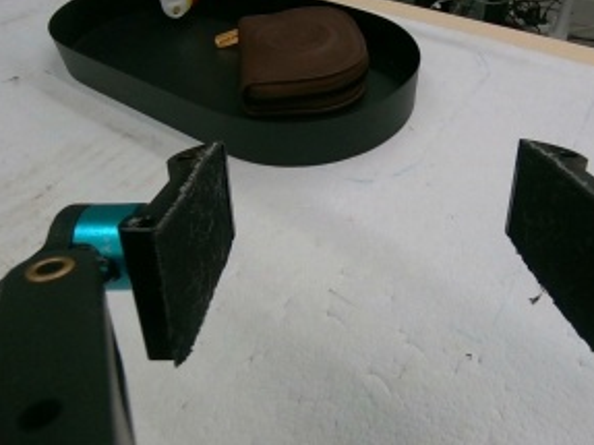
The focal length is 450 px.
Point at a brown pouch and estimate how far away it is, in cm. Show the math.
Pixel: (303, 44)
Opposite edges: (241, 63), (368, 58)
Apparent size = sqrt((368 - 241)^2 + (63 - 58)^2) = 127 px
Actual size: about 8.0 cm
Depth = focal length * actual size / apparent size = 450 * 8.0 / 127 = 28.3 cm
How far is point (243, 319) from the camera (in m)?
0.185
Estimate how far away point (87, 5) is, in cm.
37.5
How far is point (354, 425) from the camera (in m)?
0.155
